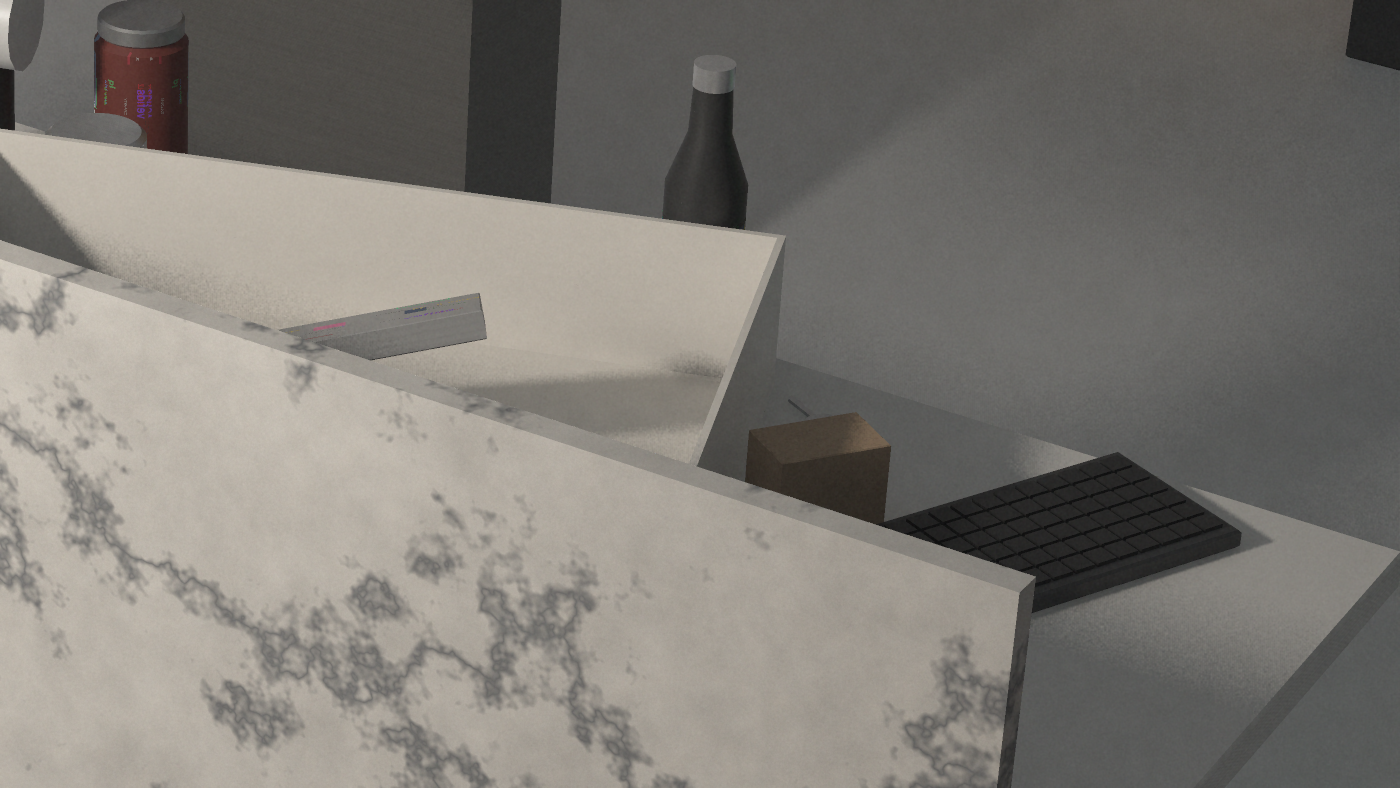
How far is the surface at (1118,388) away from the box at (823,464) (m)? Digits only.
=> 2.32
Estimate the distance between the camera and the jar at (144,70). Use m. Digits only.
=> 3.15
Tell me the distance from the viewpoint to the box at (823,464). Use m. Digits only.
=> 2.77
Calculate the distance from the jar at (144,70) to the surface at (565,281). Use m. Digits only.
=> 0.39
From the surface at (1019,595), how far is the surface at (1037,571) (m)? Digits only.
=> 0.62
